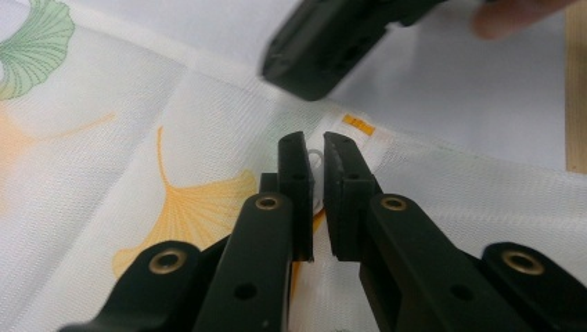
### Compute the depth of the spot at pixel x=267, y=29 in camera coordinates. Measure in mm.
143

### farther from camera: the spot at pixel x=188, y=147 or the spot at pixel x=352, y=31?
spot at pixel x=188, y=147

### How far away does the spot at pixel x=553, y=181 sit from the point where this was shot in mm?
119

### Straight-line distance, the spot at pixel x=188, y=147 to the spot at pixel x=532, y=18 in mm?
122

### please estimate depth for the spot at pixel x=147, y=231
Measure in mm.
102

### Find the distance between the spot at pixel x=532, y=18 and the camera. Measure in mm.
91

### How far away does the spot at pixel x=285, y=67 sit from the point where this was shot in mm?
98

